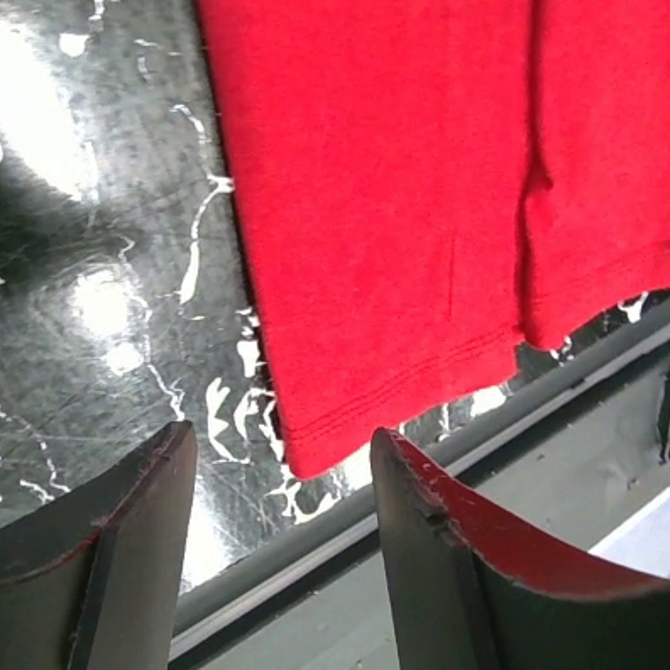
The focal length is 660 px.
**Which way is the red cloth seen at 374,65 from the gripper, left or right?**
right

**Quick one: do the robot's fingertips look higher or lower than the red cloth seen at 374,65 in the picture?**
lower

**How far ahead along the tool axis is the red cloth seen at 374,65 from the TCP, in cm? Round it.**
12

